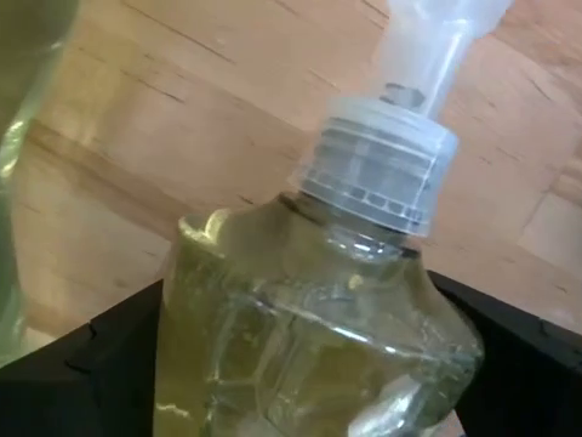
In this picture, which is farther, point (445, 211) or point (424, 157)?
point (445, 211)

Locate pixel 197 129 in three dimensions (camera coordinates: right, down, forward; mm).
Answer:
(-24, -23, 99)

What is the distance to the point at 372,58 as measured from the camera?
100 mm

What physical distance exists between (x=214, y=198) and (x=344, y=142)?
1.57 inches

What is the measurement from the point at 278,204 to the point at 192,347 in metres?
0.03

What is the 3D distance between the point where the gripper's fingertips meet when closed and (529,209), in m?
0.06

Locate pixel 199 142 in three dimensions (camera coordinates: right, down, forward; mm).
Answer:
(-23, -19, 99)

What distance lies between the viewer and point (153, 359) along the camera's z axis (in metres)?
0.08

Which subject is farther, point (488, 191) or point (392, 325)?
point (488, 191)

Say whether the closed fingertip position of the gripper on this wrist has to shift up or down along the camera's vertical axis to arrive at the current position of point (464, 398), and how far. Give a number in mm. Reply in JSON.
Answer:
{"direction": "down", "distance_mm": 19}

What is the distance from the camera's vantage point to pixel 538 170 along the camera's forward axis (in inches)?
4.24

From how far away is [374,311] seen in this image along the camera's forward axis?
0.07 m

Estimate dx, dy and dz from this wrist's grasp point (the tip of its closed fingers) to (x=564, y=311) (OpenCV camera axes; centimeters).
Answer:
(7.5, 0.9, 0.8)

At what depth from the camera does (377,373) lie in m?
0.07

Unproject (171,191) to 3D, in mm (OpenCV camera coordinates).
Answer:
(-31, -7, 101)

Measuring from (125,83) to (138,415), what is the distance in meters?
0.08

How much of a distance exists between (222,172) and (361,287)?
0.05 m

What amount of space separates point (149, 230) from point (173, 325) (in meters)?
0.04

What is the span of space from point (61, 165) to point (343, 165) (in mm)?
73

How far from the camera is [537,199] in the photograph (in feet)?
0.36

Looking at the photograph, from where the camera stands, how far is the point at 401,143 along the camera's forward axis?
78 mm

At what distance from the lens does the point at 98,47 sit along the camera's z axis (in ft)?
0.31

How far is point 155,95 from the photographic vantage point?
0.317 feet

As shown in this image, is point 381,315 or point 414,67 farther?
point 414,67

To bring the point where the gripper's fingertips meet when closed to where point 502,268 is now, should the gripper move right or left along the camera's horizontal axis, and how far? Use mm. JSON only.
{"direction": "right", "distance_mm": 55}
